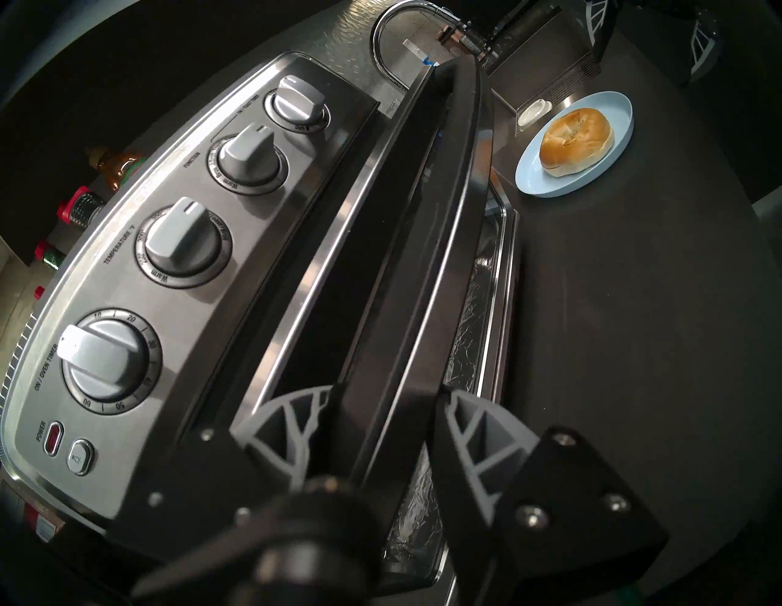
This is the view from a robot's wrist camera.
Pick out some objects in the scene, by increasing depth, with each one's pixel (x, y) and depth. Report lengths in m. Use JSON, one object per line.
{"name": "orange plastic bottle", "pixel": [116, 169], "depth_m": 0.301}
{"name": "bagel", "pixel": [576, 141], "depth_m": 0.316}
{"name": "light blue plate", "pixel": [531, 178], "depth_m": 0.412}
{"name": "white oval dish", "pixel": [539, 107], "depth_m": 0.590}

